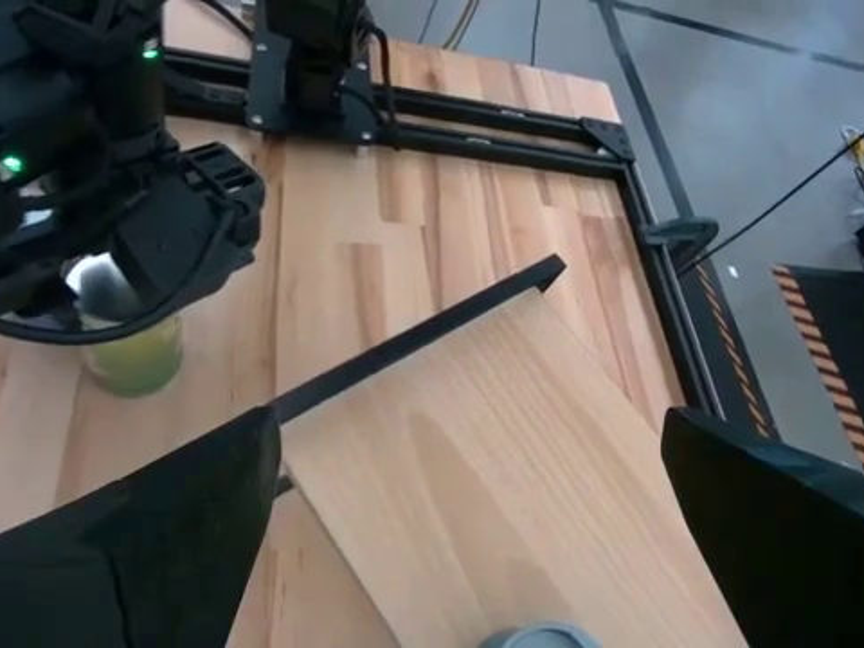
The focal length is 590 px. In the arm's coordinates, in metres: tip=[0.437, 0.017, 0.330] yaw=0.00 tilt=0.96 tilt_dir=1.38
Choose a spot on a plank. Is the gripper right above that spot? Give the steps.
Plank: at (485, 432)
Where the gripper would land: (307, 621)
Gap right in the picture ≈ 0.075 m
Gap up in the picture ≈ 0.083 m
Picture right, in the arm's axes = (cos(yaw), sin(yaw)) = (cos(0.00), sin(0.00)) = (1.000, 0.000)
Picture up, in the arm's axes = (-sin(yaw), cos(yaw)) = (0.000, 1.000)
Move = gap right × picture right + gap up × picture up = 0.075 × (1.000, 0.000) + 0.083 × (0.000, 1.000) = (0.075, 0.083) m
Target = tip + move = (0.437, 0.017) + (0.075, 0.083) = (0.512, 0.100) m
Distance to move = √(0.075² + 0.083²) = 0.112 m
Lined up (within 0.02 m)? 0.112 ≥ 0.02, so no
